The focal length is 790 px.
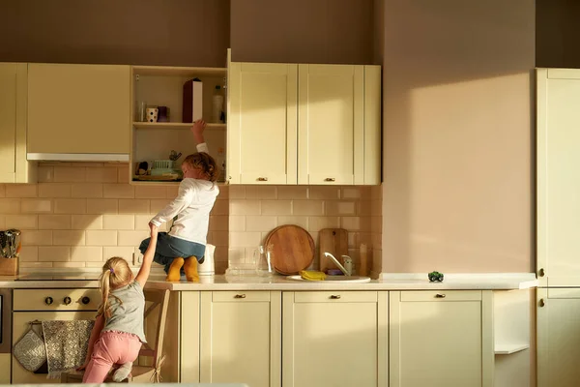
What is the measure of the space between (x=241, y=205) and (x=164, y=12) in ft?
4.63

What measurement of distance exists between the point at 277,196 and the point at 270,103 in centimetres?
67

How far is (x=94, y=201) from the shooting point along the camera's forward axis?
526cm

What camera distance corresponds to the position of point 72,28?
5.30 metres

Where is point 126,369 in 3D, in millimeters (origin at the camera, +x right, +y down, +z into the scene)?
(-837, 897, 4059)

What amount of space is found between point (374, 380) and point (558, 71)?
86.2 inches

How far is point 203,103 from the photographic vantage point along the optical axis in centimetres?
529

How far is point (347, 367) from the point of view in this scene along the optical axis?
4.60m

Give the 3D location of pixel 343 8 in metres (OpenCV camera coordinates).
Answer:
(0.36, -1.23, 5.29)

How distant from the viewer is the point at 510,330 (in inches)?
189

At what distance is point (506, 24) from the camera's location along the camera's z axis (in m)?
4.93

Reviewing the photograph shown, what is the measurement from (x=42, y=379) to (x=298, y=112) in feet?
7.23

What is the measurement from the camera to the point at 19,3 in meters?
5.29

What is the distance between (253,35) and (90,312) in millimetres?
2015

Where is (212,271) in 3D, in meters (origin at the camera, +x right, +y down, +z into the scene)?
(-0.49, 0.49, 5.05)

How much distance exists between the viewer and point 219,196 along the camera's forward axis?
5328 millimetres

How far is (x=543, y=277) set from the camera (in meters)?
4.84

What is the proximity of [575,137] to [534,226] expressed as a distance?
1.96 ft
